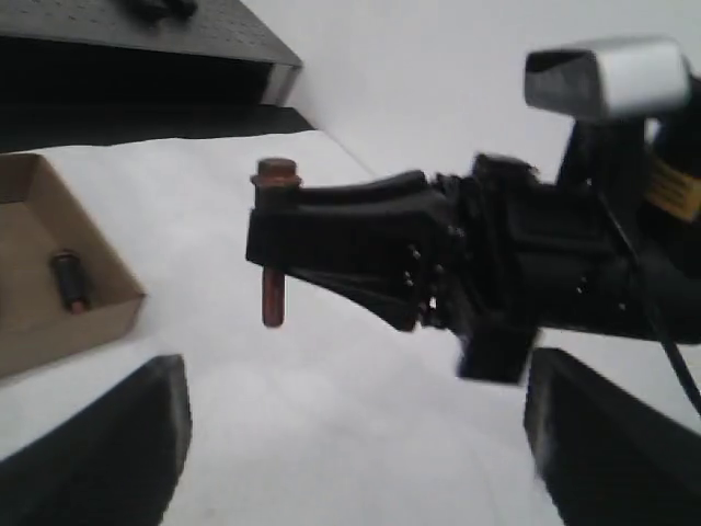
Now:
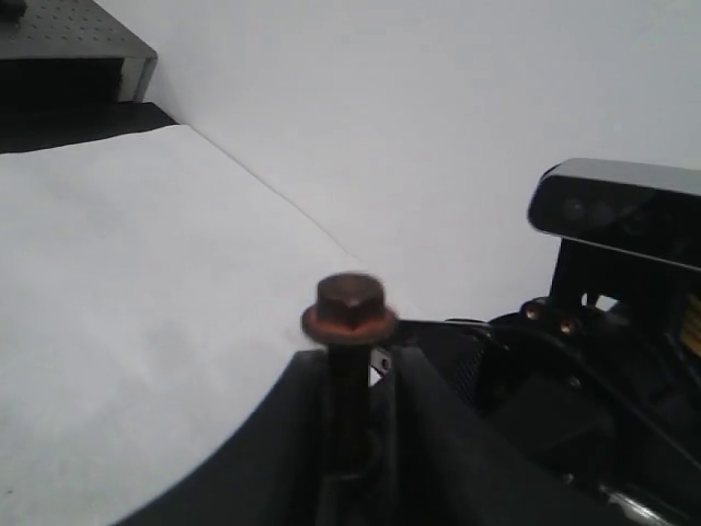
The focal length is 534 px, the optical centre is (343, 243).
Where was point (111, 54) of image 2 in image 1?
[264, 58]
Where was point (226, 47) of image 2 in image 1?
[372, 59]
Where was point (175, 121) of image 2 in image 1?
[311, 125]
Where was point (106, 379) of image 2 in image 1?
[255, 357]
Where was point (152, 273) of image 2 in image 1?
hidden
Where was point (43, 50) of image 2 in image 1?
[210, 49]
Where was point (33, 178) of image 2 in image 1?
[195, 163]
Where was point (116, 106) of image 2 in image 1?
[261, 107]
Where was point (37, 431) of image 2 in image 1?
[198, 394]
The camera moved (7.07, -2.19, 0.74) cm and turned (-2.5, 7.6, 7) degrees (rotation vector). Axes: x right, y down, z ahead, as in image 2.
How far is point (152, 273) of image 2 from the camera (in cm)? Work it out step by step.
In image 1: hidden, so can't triangulate
Depth ≈ 56.7 cm
